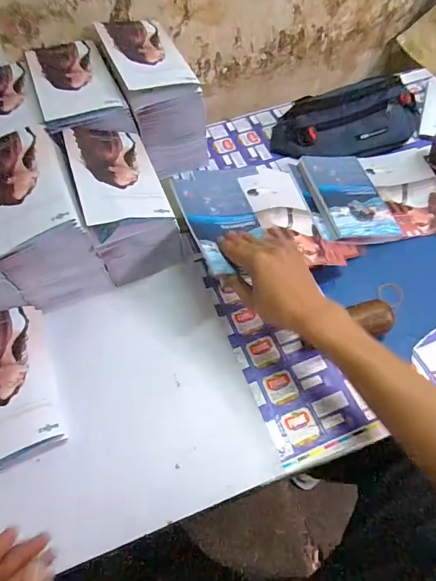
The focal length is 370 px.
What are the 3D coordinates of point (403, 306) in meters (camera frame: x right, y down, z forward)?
(0.248, 0.021, 0.497)

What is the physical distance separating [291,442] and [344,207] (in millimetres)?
338

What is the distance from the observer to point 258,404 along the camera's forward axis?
0.435 metres

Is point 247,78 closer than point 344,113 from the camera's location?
No

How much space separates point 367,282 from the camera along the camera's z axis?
0.510 m

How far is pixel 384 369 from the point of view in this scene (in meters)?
0.356

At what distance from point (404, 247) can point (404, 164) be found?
0.176m

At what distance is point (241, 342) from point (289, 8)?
0.622 metres

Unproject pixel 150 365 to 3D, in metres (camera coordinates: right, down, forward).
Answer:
(-0.085, 0.094, 0.467)

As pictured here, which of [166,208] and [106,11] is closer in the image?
[166,208]

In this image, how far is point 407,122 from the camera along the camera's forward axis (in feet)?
2.110

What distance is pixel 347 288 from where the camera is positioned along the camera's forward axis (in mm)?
504

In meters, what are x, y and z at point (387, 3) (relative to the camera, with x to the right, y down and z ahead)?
(0.340, -0.575, 0.744)

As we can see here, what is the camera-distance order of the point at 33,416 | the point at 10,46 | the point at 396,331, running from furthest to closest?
the point at 10,46 > the point at 396,331 > the point at 33,416

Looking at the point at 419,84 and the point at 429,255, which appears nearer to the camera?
the point at 429,255

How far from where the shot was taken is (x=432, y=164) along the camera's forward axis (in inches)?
24.21

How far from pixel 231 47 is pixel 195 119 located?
0.217 metres

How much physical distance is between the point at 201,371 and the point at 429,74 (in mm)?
741

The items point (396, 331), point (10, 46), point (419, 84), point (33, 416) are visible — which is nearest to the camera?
point (33, 416)

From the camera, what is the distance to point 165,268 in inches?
21.28

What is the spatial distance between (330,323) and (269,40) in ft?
1.989

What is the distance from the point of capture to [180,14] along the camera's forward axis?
609mm

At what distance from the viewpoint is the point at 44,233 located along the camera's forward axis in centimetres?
41.0
